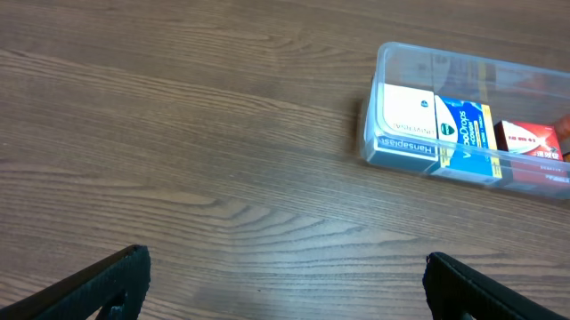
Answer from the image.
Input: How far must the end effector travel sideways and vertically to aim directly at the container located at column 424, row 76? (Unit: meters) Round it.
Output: right by 0.18, up by 0.01
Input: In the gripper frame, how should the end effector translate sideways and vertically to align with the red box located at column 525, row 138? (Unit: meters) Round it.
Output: right by 0.32, down by 0.07
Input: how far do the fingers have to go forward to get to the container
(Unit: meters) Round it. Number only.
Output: 0.32
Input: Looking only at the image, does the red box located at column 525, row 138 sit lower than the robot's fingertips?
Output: no
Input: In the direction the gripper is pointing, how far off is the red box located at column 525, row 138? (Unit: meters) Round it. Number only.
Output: 0.29
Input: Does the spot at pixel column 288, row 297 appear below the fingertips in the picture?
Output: yes
